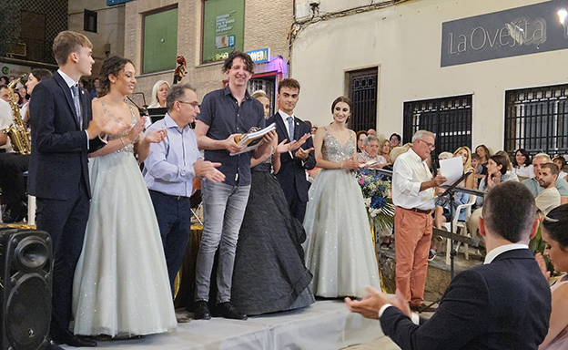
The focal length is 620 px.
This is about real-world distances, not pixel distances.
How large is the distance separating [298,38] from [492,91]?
5.20 m

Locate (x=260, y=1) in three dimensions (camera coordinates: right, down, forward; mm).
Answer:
(-586, -4376, 15711)

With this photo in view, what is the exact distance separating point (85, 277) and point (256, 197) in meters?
1.58

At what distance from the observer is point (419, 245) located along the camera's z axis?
6.14 metres

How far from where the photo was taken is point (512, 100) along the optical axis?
11016mm

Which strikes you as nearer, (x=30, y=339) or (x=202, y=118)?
(x=30, y=339)

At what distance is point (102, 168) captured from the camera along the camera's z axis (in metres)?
3.61

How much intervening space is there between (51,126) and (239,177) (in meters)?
1.50

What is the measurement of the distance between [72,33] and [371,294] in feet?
7.15

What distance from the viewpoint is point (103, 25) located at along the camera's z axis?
937 inches

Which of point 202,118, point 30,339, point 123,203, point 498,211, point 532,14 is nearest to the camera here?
point 498,211

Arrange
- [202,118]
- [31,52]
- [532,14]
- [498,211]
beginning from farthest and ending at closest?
[31,52] > [532,14] > [202,118] > [498,211]

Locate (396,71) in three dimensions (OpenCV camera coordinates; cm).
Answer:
(227, -209, 1258)

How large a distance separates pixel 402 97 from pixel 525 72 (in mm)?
2532

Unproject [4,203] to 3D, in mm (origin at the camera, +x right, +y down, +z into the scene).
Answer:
(-2689, 275, 5980)

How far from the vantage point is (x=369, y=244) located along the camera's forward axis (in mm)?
5523

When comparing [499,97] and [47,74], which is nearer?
[47,74]

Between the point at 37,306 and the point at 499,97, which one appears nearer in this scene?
the point at 37,306

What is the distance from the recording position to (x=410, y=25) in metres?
12.3

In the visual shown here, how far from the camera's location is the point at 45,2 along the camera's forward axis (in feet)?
81.6

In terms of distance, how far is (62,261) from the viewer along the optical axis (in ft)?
11.1

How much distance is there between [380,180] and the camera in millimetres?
6906

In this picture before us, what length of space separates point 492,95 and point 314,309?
762 centimetres
